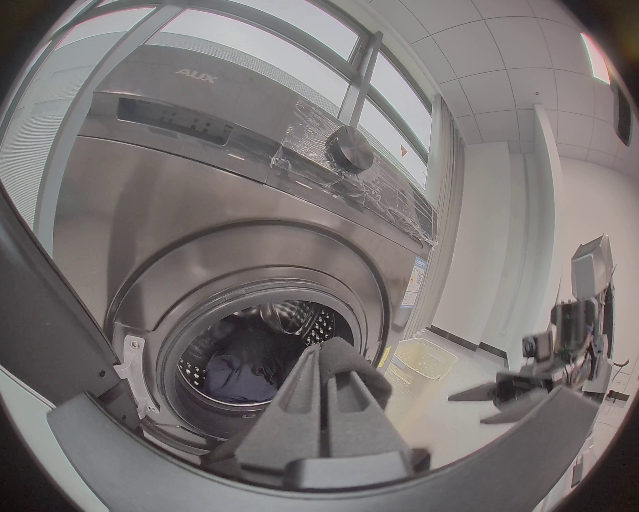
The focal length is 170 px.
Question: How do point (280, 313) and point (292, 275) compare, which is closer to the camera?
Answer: point (292, 275)

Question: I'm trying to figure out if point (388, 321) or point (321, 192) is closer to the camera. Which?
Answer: point (321, 192)

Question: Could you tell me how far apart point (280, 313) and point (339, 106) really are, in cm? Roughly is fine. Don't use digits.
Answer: one hundred thirty-seven centimetres

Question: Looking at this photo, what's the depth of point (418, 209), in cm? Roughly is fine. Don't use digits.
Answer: twenty-nine centimetres

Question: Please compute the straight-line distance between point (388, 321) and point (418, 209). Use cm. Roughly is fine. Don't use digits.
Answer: twenty-two centimetres

